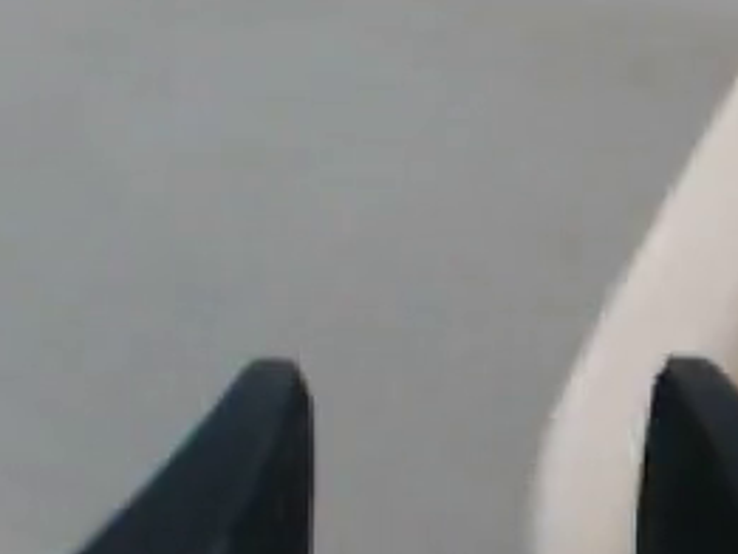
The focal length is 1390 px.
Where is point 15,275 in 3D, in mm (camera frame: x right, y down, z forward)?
(-121, -2, 499)

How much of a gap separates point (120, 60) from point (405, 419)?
0.672 ft

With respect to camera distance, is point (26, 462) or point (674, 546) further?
point (26, 462)

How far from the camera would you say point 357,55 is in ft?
1.648

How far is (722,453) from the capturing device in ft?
0.324

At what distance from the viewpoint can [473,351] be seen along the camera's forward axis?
42.3 cm

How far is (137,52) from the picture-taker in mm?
541

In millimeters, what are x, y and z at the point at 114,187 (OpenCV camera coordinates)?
(-90, -32, 506)

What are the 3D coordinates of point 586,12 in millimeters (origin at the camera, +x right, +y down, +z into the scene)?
(76, -92, 477)

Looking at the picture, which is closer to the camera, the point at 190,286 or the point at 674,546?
the point at 674,546

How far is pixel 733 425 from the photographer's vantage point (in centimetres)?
10.4

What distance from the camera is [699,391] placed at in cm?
11.0

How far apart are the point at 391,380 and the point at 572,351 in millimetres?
56

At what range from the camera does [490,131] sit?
464 millimetres

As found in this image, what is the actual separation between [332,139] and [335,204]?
0.092ft

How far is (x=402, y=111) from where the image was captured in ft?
1.578

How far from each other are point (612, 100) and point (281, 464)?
0.371 metres

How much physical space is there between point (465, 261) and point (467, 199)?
2.4cm

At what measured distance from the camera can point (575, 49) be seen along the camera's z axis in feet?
1.543

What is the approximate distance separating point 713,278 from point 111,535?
8.31 inches
